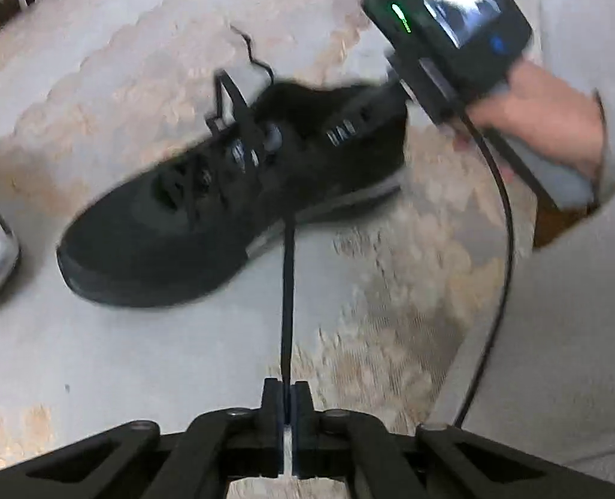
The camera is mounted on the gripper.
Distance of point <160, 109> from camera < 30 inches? yes
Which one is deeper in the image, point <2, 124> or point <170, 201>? point <2, 124>
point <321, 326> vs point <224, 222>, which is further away point <321, 326>
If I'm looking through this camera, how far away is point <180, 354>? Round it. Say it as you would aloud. twelve inches
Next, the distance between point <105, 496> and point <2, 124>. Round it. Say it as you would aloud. twenty inches
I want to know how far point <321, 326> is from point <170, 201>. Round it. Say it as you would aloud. five inches
